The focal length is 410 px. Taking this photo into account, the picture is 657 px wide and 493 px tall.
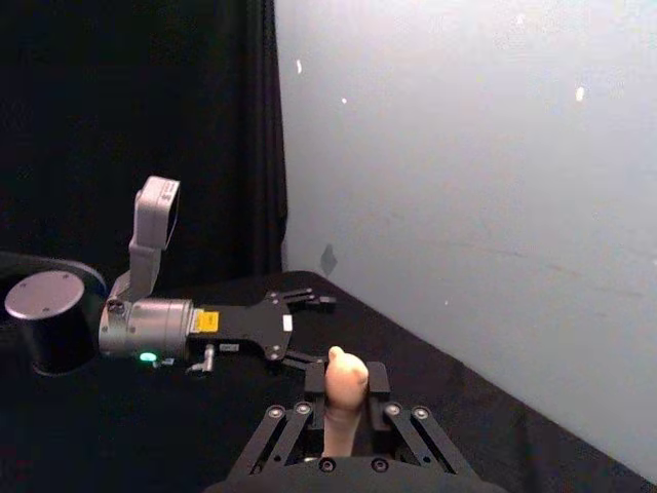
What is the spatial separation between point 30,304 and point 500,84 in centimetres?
52.9

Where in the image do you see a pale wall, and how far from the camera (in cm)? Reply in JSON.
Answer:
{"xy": [462, 185], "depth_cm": 54.2}

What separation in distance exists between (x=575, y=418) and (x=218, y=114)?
0.875 meters

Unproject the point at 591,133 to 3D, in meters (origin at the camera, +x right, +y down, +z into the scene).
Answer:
(0.262, -0.112, 0.395)

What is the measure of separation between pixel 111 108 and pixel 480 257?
767 millimetres

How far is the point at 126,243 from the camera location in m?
0.898

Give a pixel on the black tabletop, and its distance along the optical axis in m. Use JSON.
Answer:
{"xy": [155, 437], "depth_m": 0.422}

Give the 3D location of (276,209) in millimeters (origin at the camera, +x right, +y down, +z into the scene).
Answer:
(-123, -95, 1015)

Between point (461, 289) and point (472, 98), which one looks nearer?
point (472, 98)

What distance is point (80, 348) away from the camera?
14.05 inches

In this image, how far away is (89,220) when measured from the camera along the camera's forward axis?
2.792ft

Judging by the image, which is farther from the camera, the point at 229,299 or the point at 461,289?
the point at 229,299

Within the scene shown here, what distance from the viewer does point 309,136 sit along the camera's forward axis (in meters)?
0.875

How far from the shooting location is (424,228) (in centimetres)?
61.6

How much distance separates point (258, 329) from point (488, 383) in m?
0.326

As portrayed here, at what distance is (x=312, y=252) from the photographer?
0.942 metres

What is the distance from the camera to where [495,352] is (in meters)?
0.533

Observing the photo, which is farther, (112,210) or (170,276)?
(170,276)

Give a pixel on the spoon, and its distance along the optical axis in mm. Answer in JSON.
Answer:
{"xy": [341, 416], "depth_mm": 152}

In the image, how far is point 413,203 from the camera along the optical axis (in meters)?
0.628
